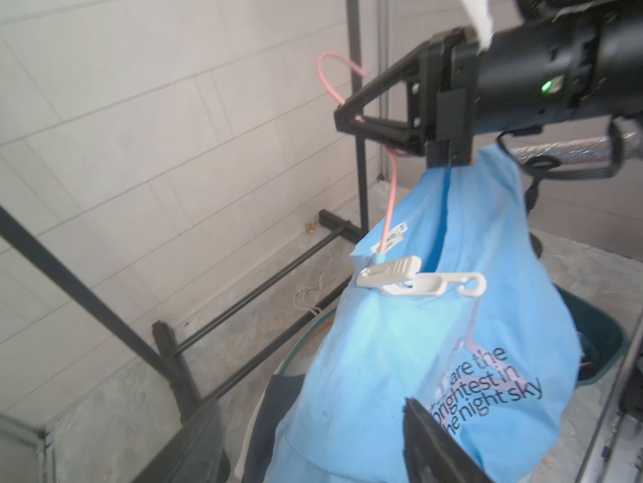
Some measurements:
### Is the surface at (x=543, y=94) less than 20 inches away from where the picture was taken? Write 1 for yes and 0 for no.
1

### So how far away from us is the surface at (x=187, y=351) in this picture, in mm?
593 millimetres

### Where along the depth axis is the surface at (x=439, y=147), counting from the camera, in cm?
20 centimetres

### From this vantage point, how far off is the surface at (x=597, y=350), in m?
0.46 metres

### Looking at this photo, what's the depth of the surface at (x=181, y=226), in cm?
62 centimetres

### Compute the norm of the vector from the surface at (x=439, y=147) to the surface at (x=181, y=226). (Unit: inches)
23 inches

